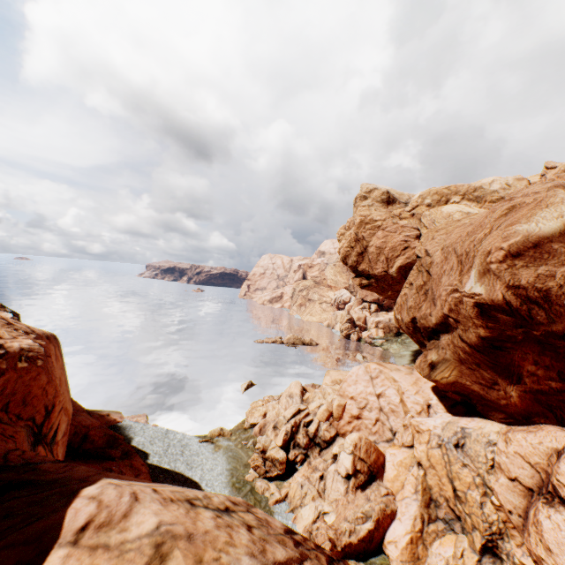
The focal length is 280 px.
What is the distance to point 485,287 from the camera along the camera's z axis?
1620cm

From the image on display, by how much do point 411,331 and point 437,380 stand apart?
16.6ft

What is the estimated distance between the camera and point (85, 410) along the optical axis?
29.7 metres

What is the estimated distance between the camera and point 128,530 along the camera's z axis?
4.29 m

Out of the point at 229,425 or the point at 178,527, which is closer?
the point at 178,527

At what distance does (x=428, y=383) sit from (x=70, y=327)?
78954 mm

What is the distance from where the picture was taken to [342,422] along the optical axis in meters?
29.6

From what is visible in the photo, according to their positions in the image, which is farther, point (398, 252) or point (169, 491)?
point (398, 252)

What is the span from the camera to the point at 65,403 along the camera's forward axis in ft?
63.9

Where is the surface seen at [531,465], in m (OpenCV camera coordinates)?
(14.55, 10.69, 16.48)

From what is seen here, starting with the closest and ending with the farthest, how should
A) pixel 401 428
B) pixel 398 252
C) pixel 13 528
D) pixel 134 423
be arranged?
pixel 13 528 < pixel 401 428 < pixel 134 423 < pixel 398 252

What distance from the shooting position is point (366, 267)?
57.8 meters

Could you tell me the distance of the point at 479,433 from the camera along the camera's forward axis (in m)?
19.4

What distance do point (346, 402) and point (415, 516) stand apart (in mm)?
10738

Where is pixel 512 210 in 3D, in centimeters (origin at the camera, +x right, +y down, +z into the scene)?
(1360, -425, 1670)

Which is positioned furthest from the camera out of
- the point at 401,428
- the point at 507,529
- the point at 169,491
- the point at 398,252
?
the point at 398,252

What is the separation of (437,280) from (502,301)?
558 cm

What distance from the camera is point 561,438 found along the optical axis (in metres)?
16.1

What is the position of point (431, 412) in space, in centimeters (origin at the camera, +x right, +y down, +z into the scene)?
(1316, 1152, 2500)

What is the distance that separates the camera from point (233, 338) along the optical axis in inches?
2960

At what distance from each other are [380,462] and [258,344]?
4949 centimetres

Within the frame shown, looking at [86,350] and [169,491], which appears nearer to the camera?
[169,491]

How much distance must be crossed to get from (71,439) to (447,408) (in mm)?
30348
